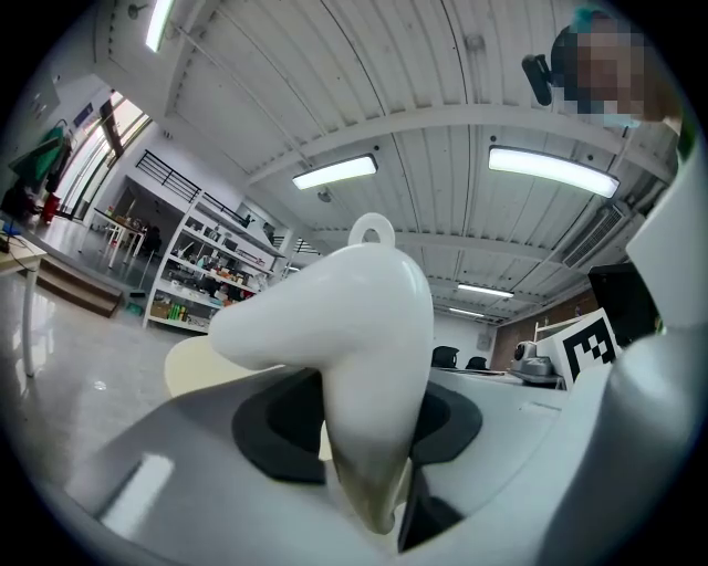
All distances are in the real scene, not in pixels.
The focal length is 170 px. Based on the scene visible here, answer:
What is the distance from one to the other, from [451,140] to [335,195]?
1.846 meters

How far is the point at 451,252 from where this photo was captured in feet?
9.488

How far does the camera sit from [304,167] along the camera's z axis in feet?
6.811

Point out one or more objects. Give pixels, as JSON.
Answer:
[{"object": "soap dish", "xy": [360, 331]}]

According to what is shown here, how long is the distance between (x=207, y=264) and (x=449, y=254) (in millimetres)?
4163

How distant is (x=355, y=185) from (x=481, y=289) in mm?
3193

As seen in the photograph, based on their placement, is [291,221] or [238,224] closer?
[238,224]

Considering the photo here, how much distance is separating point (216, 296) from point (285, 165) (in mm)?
2319

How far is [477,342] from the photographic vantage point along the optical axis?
4.531 meters

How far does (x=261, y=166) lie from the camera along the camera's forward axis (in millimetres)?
2224

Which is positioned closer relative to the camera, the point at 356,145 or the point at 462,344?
the point at 356,145

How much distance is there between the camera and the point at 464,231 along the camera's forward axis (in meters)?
2.224

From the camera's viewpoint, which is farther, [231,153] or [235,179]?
[235,179]

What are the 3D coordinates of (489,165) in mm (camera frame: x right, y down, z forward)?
(1061, -894, 910)

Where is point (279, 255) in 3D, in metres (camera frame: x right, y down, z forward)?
(-1.492, -0.506, 3.230)

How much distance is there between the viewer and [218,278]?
82.39 inches

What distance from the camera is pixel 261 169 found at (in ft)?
7.243

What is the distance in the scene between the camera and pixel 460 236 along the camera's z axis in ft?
7.704
